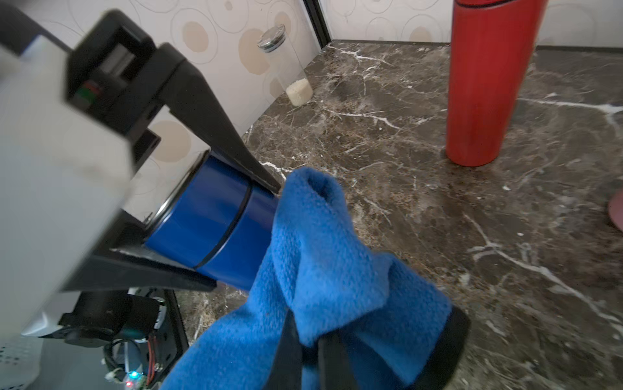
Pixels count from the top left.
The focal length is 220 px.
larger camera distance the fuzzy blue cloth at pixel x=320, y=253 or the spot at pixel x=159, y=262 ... the spot at pixel x=159, y=262
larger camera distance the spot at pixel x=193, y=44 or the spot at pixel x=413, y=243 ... the spot at pixel x=193, y=44
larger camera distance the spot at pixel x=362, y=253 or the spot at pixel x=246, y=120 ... the spot at pixel x=246, y=120
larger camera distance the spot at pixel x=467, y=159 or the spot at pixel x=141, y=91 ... the spot at pixel x=467, y=159
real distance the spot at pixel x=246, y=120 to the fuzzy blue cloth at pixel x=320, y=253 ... 26.9 inches
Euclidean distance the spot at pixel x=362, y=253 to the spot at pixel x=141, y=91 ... 4.2 inches
